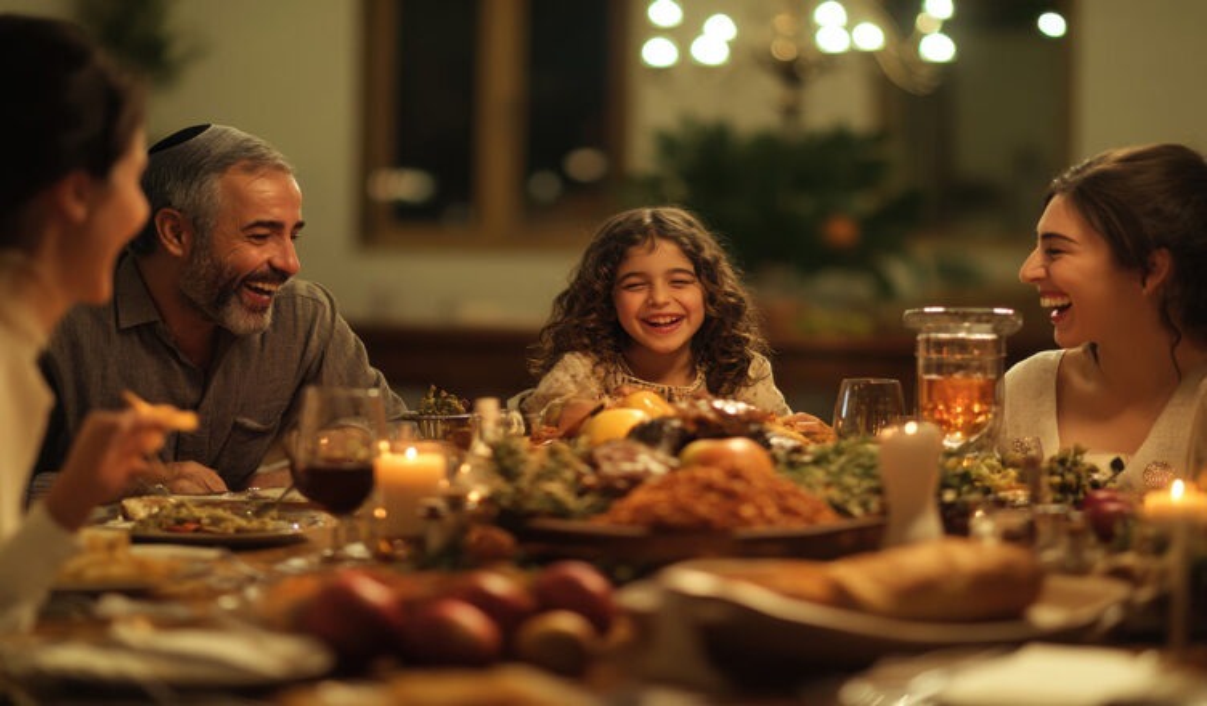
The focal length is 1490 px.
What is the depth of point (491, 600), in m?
1.336
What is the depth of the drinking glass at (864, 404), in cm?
234.0
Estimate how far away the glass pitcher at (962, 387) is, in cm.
225.6
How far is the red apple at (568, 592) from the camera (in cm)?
137.1
